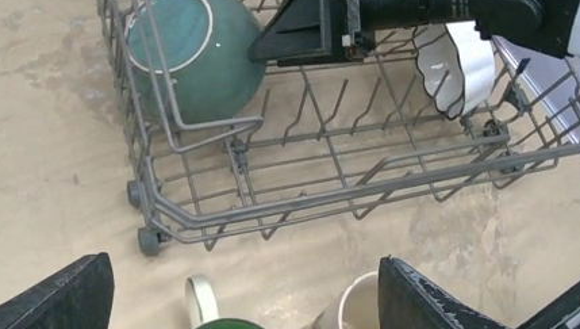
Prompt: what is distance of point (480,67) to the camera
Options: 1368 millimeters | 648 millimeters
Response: 648 millimeters

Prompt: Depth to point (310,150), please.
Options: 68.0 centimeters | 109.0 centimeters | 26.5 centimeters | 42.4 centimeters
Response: 68.0 centimeters

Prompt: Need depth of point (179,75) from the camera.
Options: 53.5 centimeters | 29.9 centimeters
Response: 53.5 centimeters

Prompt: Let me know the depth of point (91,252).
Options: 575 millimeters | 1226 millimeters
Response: 575 millimeters

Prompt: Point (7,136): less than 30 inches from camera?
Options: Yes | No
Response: Yes

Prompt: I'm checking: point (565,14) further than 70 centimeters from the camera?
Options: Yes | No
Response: No

